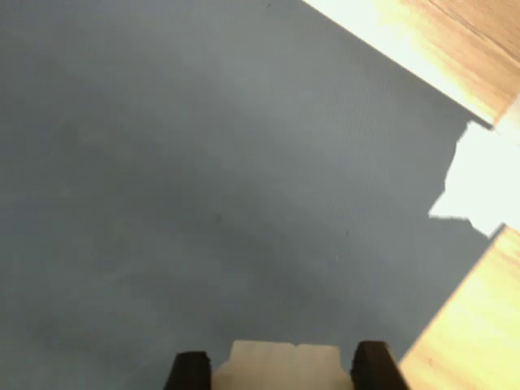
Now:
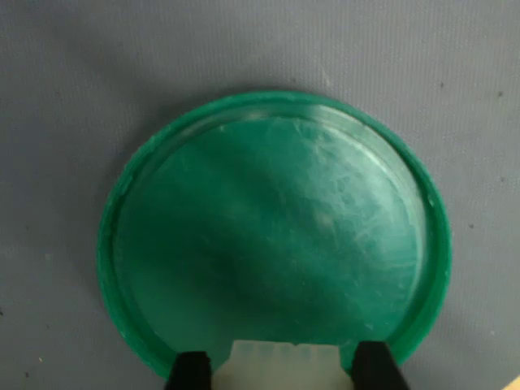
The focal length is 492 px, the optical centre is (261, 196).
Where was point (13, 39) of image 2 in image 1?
out of view
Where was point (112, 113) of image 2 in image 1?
out of view
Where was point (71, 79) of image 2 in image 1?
out of view
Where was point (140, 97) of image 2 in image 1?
out of view
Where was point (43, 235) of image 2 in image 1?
out of view
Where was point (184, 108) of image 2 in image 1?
out of view
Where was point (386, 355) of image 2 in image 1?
on the gripper
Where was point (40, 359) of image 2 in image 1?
out of view
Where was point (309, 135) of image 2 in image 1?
out of view
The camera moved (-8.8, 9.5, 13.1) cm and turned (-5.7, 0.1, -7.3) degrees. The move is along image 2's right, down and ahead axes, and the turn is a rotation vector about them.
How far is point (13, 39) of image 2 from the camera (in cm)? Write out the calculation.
Same point in image 1: out of view, so can't triangulate
Estimated depth ≈ 11.5 cm
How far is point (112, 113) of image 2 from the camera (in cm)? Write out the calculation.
Same point in image 1: out of view, so can't triangulate
Estimated depth ≈ 12.0 cm
